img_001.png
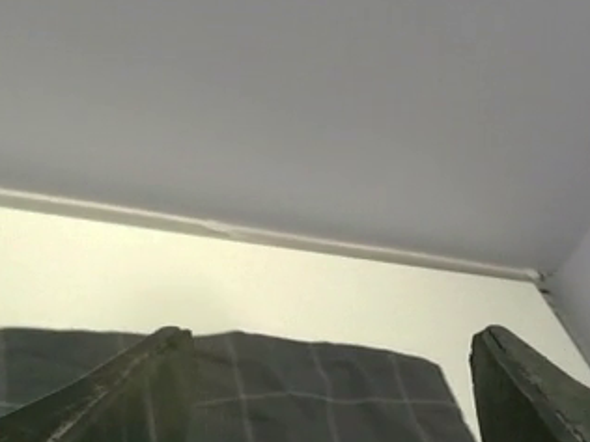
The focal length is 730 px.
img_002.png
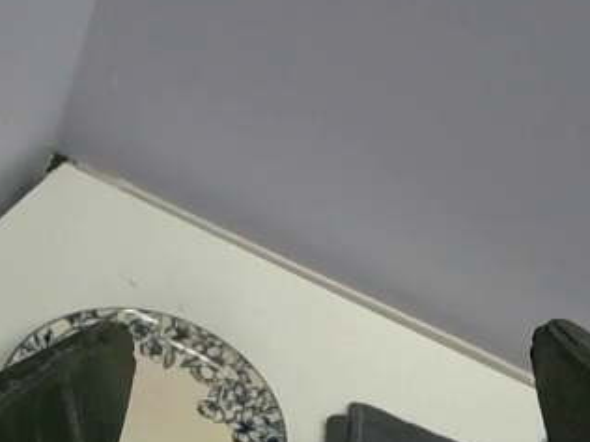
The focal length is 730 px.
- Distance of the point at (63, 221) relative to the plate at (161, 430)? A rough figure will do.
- 26cm
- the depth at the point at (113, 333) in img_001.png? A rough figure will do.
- 65cm
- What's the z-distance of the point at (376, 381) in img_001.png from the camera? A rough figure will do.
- 73cm
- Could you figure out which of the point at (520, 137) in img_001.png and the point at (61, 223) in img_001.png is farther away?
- the point at (520, 137) in img_001.png
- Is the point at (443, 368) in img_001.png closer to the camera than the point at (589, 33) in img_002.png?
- no
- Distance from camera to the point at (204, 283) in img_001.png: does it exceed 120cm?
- no
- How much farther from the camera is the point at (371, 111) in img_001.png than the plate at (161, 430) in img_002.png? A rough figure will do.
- 24cm
